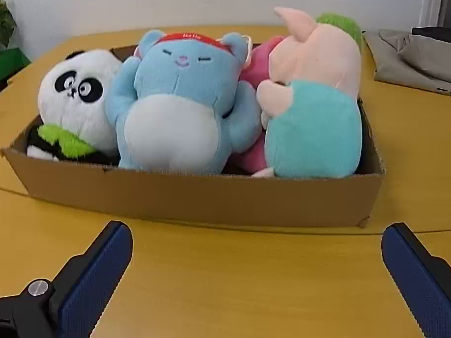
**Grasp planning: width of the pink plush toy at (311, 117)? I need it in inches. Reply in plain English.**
In reality, the pink plush toy at (311, 117) is 3.8 inches wide.

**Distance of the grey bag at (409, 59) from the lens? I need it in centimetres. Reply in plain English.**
The camera is separated from the grey bag at (409, 59) by 59.5 centimetres.

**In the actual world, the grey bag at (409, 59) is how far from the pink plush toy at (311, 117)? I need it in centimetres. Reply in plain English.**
The straight-line distance between the grey bag at (409, 59) and the pink plush toy at (311, 117) is 47.6 centimetres.

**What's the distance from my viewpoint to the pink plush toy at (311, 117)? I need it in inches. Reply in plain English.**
From where the picture was taken, the pink plush toy at (311, 117) is about 9.9 inches away.

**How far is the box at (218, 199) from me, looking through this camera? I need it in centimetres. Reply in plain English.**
The distance between the lens and the box at (218, 199) is 27.6 centimetres.

